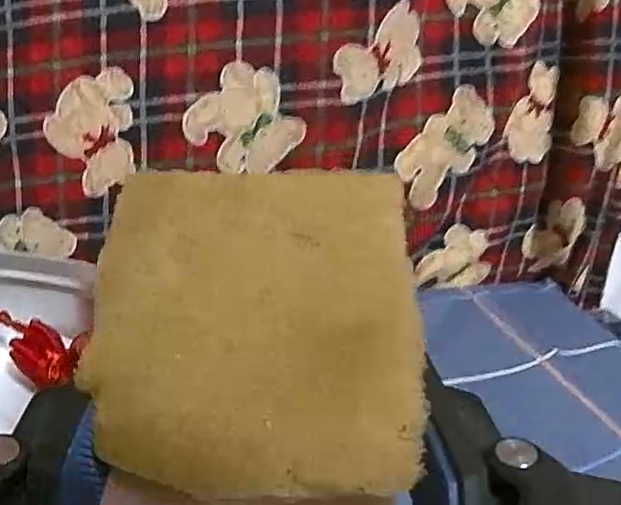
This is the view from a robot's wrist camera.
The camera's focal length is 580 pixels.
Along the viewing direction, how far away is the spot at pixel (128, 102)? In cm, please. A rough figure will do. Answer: Roughly 33 cm.
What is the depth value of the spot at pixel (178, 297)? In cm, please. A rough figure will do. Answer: Close to 10 cm.
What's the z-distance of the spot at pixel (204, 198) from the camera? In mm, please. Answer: 111 mm.
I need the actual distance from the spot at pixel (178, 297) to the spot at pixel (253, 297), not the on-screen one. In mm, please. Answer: Around 13 mm, point to point.
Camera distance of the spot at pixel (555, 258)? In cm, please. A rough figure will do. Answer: About 46 cm from the camera.
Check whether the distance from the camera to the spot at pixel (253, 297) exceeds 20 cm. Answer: No.
